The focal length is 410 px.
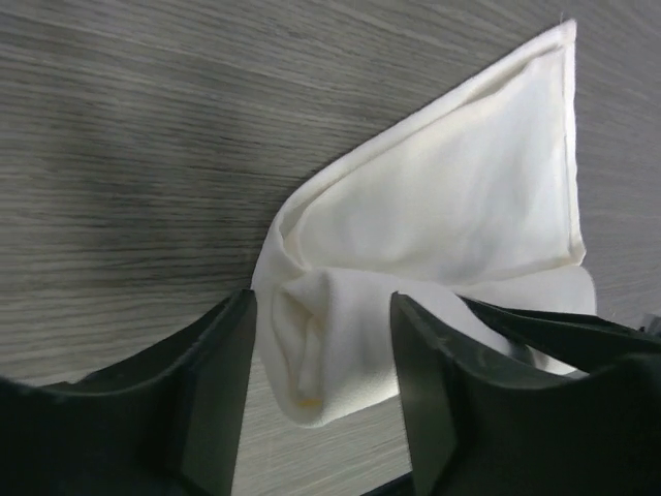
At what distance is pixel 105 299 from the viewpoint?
0.128 meters

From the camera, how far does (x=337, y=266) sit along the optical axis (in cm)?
17.6

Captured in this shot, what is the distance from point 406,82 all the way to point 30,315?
0.503 ft

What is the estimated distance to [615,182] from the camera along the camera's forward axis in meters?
0.298

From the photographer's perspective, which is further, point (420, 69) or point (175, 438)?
point (420, 69)

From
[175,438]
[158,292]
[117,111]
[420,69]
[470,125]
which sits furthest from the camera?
[470,125]

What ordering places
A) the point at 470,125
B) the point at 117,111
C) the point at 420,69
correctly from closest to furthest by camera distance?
1. the point at 117,111
2. the point at 420,69
3. the point at 470,125

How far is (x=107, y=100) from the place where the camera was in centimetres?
11.0

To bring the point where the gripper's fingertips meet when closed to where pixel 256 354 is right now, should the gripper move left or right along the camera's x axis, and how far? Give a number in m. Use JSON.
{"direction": "left", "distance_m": 0.028}

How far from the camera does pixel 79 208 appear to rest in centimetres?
11.5

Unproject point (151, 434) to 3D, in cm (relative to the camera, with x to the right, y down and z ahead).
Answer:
(-2.7, 2.8, 6.1)

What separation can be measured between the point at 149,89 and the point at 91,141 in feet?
0.071

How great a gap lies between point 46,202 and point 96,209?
0.040ft

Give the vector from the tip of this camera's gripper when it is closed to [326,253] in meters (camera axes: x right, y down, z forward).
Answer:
(0.001, -0.017, 0.021)

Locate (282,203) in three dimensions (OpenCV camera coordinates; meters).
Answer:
(-0.018, -0.018, 0.151)

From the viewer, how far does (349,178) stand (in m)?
0.163

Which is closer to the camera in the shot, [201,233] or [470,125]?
[201,233]

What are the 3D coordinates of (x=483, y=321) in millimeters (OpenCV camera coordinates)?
(71, 33, 189)

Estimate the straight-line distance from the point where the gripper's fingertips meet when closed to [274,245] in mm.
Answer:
28

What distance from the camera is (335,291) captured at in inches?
5.80

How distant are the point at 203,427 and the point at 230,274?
7.0 cm

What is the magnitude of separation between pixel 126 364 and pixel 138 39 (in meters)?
0.085

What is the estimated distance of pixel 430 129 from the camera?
0.178 metres

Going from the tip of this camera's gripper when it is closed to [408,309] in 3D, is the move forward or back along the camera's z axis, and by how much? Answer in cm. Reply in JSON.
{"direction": "back", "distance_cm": 2.7}

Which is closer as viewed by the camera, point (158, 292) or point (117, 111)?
point (117, 111)

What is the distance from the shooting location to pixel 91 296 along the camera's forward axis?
125 mm

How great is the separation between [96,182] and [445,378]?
106 millimetres
